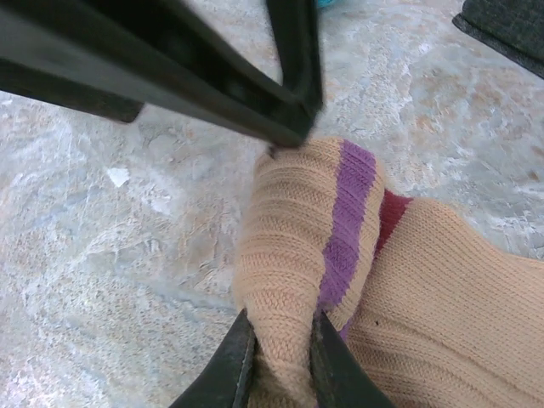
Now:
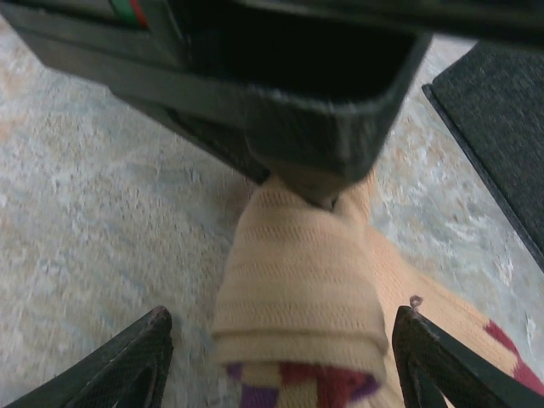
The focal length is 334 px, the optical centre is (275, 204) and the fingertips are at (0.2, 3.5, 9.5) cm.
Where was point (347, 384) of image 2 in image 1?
out of view
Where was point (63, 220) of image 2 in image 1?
[31, 330]
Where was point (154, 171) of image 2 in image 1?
[112, 254]
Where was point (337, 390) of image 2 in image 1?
out of view
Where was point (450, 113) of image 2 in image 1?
[499, 36]
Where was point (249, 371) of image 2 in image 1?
out of view
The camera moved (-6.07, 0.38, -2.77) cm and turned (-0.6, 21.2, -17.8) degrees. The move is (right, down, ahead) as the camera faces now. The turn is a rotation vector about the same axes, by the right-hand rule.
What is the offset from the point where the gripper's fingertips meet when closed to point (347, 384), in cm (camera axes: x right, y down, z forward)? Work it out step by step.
Match in image 1: out of view, so can't triangulate
Estimated depth ≈ 7.7 cm
Right of the camera = (x - centre x) * depth / focal length = (347 - 275) * 7.7 / 334 = 1.7 cm
Down from the camera = (y - centre y) * depth / focal length = (384 - 204) * 7.7 / 334 = 4.1 cm
Offset = (right, down, depth) - fingertips = (1.7, 4.1, 7.7) - (0.2, 3.5, 9.5) = (1.5, 0.6, -1.8) cm
Between the fingers? yes
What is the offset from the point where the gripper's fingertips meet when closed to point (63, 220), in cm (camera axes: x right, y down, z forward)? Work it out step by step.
Match in image 1: (31, 330)
Lens distortion: small
Corrected for the turn = (31, 330) rotated by (0.6, -21.2, 17.8) degrees = (-294, 243)
Parallax in x = -294 - 63 = -357 px
Pixels from centre = -294 - 275 = -569 px
Depth = (focal length * move right - pixels from centre * move ahead) / parallax = (334 * (-6.07) - (-569) * (-2.77)) / (-357) = (-2027.38 - 1576.13) / (-357) = -3603.51 / (-357) = 10.1 cm
Right of the camera = (x - centre x) * depth / focal length = (63 - 275) * 10.1 / 334 = -6.4 cm
Down from the camera = (y - centre y) * depth / focal length = (220 - 204) * 10.1 / 334 = 0.5 cm
Offset = (right, down, depth) - fingertips = (-6.4, 0.5, 10.1) - (0.2, 3.5, 9.5) = (-6.6, -3.0, 0.6) cm
Between the fingers? no
